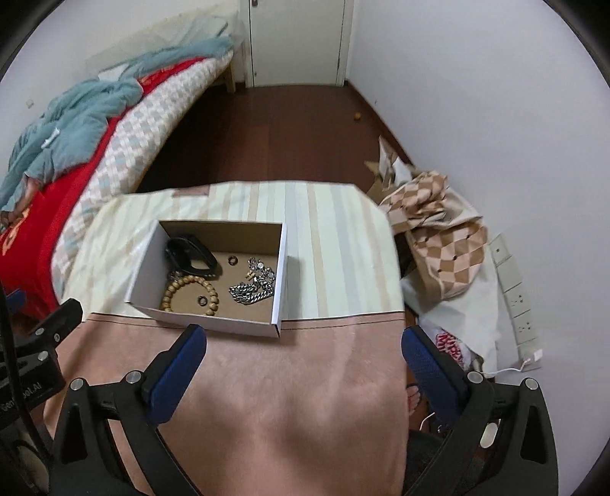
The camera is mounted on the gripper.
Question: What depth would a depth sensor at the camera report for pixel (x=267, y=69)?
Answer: I'd estimate 1617 millimeters.

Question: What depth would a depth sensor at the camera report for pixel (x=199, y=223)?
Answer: I'd estimate 273 millimeters.

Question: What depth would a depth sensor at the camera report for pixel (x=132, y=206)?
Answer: I'd estimate 369 millimeters.

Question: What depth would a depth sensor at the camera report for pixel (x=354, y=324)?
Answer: I'd estimate 283 millimeters.

